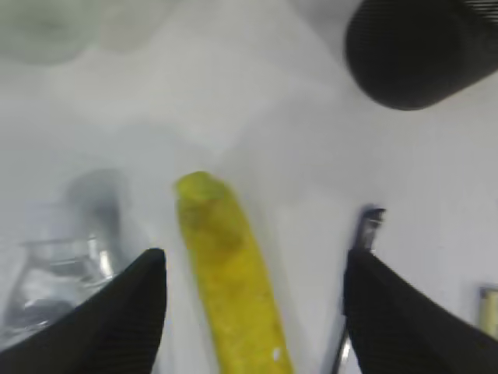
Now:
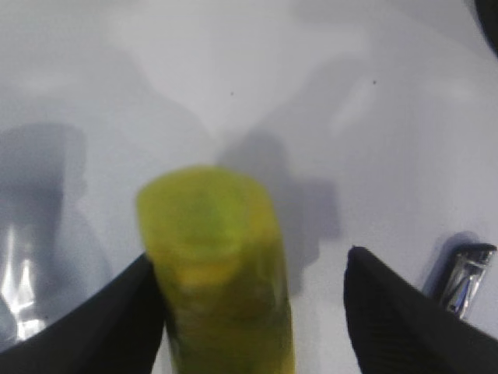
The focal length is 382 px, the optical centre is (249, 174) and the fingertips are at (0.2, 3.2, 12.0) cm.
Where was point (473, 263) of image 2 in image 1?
[374, 221]
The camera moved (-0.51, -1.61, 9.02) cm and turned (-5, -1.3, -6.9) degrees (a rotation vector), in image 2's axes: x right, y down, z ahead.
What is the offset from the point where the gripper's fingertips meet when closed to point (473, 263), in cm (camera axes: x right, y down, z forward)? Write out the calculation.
Same point in image 1: (374, 221)
Lens distortion: small
Corrected for the turn = (374, 221) rotated by (5, 1.3, 6.9) degrees = (378, 203)
Parallax in x = 378 - 473 = -95 px
Pixels from centre = 378 - 249 = 129 px
Depth = (focal length · move right - pixels from centre · move ahead) / parallax = (382 · (-0.51) - 129 · 9.02) / (-95) = (-194.82 - 1163.58) / (-95) = -1358.4 / (-95) = 14.3 cm
Right of the camera = (x - centre x) · depth / focal length = (473 - 249) · 14.3 / 382 = 8.4 cm
Down from the camera = (y - centre y) · depth / focal length = (263 - 174) · 14.3 / 382 = 3.3 cm
From the fingertips = (right, down, depth) - fingertips = (8.4, 3.3, 14.3) - (0.2, 3.2, 12.0) = (8.2, 0.1, 2.3) cm
Between the fingers? no
